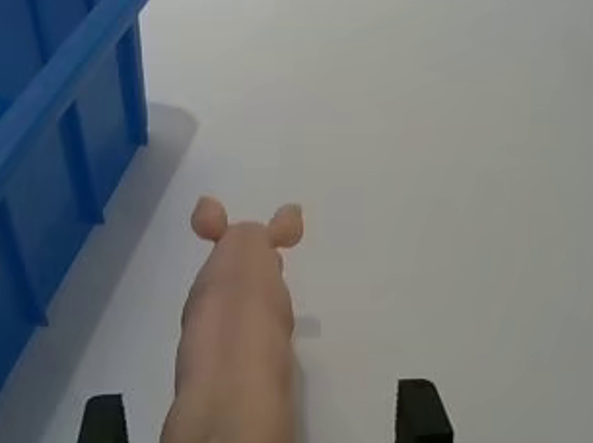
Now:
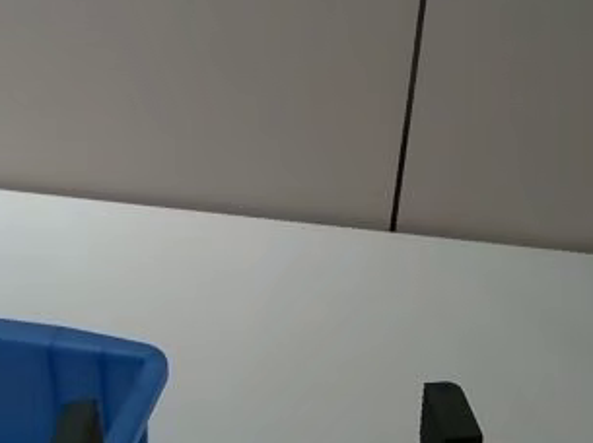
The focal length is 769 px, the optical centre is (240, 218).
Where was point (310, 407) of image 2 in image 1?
[335, 63]
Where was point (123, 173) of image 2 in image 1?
out of view
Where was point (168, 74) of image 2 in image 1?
out of view
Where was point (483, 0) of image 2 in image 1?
out of view
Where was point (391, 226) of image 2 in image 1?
out of view
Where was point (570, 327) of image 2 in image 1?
out of view
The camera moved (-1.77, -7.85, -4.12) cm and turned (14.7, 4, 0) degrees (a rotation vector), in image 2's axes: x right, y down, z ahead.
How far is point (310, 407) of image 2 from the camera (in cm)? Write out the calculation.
Match in image 1: (335, 63)
Lens distortion: small
Corrected for the turn = (335, 63) rotated by (-14.7, -4, 0) degrees = (279, 263)
Shift in y = 263 - 407 = -144 px
Pixels from centre = 263 - 218 = 45 px
Depth = (focal length * move down - pixels from centre * move ahead) / shift = (769 * (-7.85) - 45 * (-4.12)) / (-144) = (-6036.65 - (-185.4)) / (-144) = -5851.25 / (-144) = 40.6 cm
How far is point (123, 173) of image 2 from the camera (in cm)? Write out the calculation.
Match in image 1: out of view, so can't triangulate
Depth by eye ~ 59.5 cm
